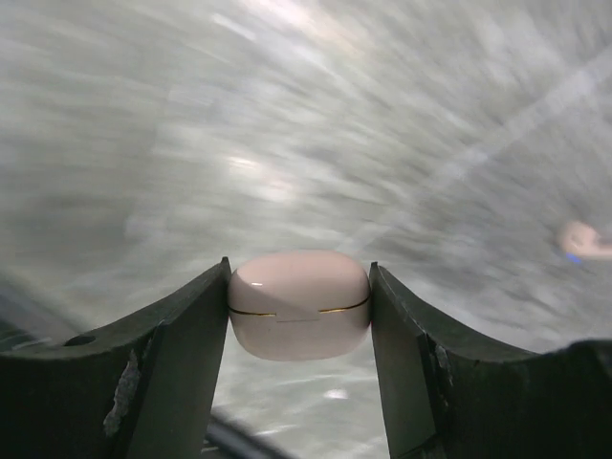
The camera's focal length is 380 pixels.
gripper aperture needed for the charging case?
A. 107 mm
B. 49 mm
B
